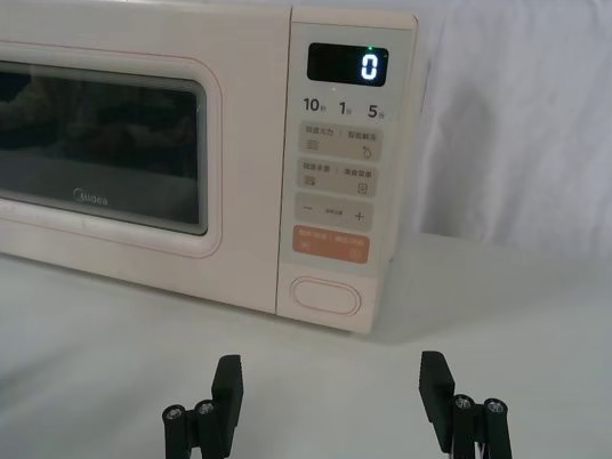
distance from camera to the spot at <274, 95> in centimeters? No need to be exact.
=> 31 cm
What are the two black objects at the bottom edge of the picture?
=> They are the fingers of the gripper.
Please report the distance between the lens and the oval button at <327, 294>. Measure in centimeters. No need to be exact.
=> 36 cm
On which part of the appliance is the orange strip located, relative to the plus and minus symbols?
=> Directly below the symbols.
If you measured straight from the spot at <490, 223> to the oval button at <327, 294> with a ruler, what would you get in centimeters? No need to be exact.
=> 38 cm
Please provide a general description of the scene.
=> A pale pink microwave oven stands on a plain white surface, with its dark door window on the left and its control panel on the right. A white cloth hangs in the background. Two black gripper fingers extend into view from the bottom edge.
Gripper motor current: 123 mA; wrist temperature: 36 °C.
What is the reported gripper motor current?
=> The reported gripper motor current is 123 mA.
